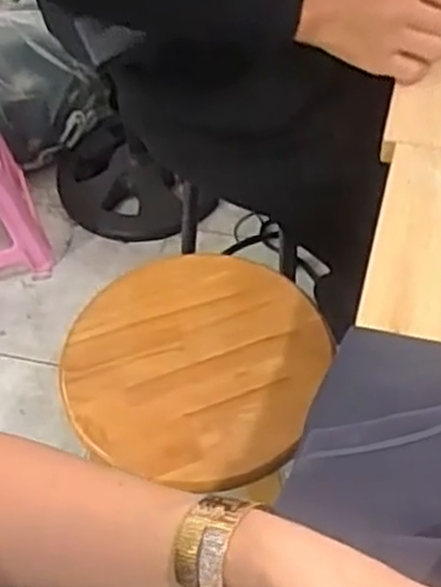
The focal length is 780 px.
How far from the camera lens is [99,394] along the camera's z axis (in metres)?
0.775

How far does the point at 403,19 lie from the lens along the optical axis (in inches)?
30.43

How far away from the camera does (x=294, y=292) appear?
0.850 m

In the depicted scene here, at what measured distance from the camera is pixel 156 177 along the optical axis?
1751mm

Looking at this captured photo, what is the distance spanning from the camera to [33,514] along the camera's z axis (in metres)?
0.339

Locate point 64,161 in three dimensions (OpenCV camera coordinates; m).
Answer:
(-0.329, -0.269, 1.764)

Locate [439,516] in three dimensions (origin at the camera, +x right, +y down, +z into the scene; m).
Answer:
(0.148, 0.150, 0.500)

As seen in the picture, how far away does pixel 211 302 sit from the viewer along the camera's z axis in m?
0.856

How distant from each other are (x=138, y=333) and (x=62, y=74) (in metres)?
1.019

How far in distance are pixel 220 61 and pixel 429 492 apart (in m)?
0.538

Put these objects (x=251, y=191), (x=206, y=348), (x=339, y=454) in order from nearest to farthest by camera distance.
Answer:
(x=339, y=454) → (x=206, y=348) → (x=251, y=191)

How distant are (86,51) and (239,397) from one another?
0.379m

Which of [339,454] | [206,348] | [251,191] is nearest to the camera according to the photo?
[339,454]

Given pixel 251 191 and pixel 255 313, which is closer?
pixel 255 313

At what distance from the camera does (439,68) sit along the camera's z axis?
78.3cm

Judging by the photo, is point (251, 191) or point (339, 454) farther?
point (251, 191)

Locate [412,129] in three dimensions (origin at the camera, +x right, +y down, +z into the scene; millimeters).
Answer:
(182, -151, 760)

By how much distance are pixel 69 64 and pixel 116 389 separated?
3.588 ft

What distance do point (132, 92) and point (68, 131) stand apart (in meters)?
0.892

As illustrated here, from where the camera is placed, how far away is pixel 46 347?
1539 millimetres

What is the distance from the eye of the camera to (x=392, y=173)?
2.382 feet

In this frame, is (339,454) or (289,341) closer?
(339,454)

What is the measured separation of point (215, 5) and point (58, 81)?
0.918 metres
